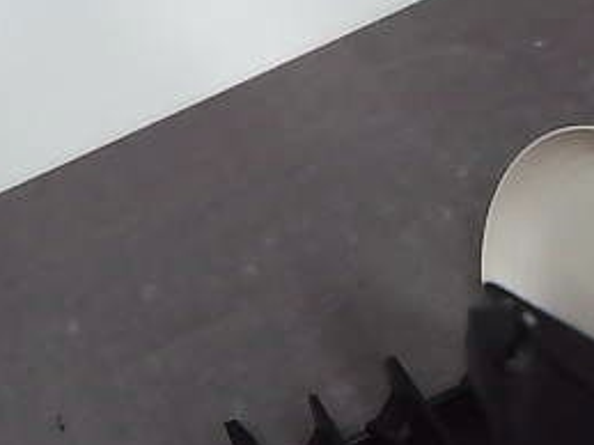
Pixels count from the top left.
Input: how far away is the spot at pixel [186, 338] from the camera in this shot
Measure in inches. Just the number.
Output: 30.1
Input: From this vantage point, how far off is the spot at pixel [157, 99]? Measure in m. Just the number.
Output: 0.946
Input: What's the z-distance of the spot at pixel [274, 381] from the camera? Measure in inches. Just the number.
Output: 28.6
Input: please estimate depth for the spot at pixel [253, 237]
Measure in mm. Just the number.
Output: 823
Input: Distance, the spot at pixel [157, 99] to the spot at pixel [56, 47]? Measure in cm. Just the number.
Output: 11.5
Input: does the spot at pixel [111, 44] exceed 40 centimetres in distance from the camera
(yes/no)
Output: yes
